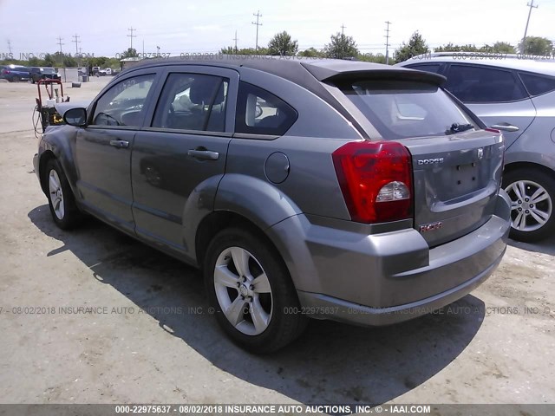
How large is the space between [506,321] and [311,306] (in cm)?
174

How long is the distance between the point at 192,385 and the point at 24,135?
10.5 m

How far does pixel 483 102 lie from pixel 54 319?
4.79 metres

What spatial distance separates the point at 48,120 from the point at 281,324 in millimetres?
7448

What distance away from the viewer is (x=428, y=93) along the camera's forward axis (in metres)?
3.09

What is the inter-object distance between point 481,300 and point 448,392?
4.19 ft

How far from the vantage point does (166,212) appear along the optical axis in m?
3.34

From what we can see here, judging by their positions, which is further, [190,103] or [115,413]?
[190,103]

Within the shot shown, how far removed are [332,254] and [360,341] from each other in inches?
40.1

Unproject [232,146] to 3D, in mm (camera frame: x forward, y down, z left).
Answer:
(2797, -371, 271)

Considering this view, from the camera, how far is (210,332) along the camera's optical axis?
10.2 ft

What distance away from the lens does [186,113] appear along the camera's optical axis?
329 centimetres

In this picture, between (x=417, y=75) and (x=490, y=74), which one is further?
(x=490, y=74)

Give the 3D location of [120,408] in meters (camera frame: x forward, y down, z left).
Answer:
(2.42, 1.06, 0.83)

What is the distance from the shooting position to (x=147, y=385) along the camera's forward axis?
2.60 metres

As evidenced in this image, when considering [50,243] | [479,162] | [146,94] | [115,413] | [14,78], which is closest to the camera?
[115,413]

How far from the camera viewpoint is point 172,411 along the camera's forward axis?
241 centimetres

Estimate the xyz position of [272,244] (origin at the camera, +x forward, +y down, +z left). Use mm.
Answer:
(2594, 208, 27)

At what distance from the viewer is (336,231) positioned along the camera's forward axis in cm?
233

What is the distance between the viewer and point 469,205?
2.74 metres

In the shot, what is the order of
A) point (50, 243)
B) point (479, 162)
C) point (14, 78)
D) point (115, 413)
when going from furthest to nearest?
point (14, 78)
point (50, 243)
point (479, 162)
point (115, 413)

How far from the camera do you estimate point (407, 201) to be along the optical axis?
92.4 inches
